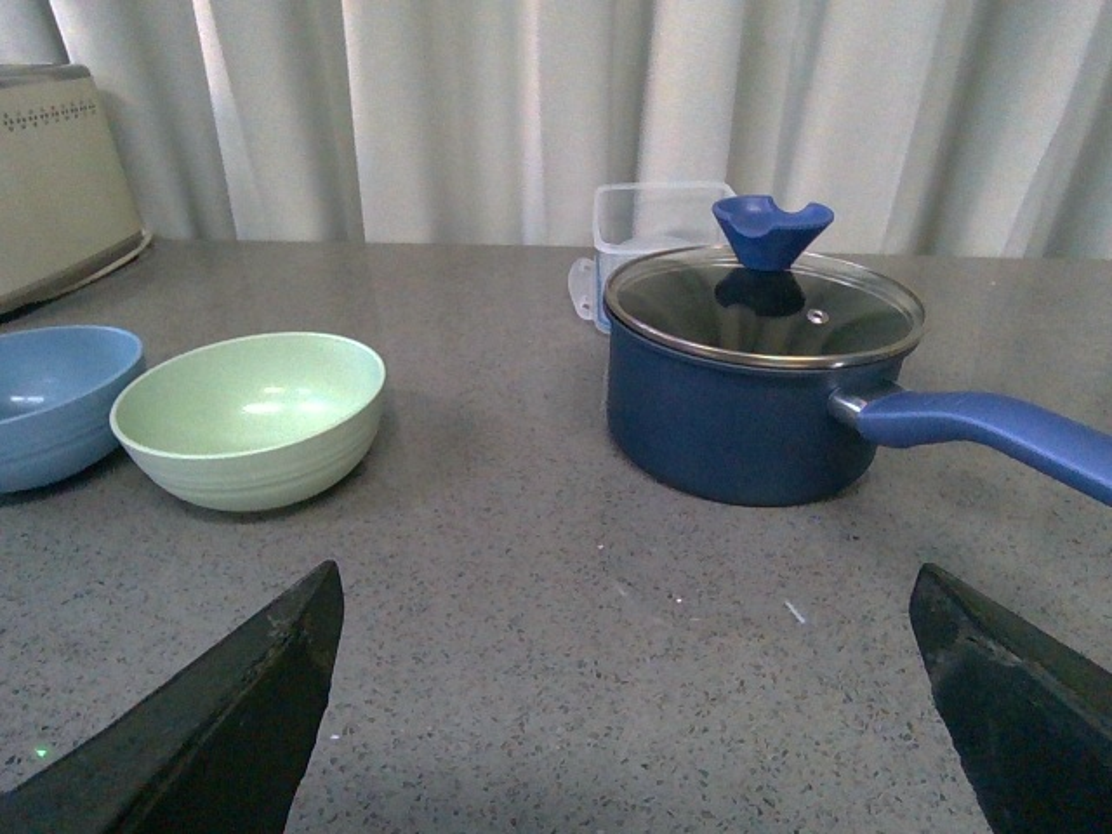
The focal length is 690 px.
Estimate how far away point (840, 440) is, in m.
0.343
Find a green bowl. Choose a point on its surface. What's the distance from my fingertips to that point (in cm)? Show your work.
Where the fingertips would meet: at (611, 580), depth ≈ 10.0 cm
Green bowl: at (249, 424), depth ≈ 41.7 cm
Forward = object depth - fingertip depth = 41.7 - 10.0 = 31.7 cm
Right of the fingertips ≈ -19.4 cm
Down from the fingertips ≈ -2.3 cm
Total distance = √(forward² + right² + down²) = √(31.7² + (-19.4)² + (-2.3)²) = 37.2 cm
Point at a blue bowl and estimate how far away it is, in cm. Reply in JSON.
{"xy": [63, 374], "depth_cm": 44.5}
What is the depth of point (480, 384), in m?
0.489
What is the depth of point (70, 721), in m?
0.256
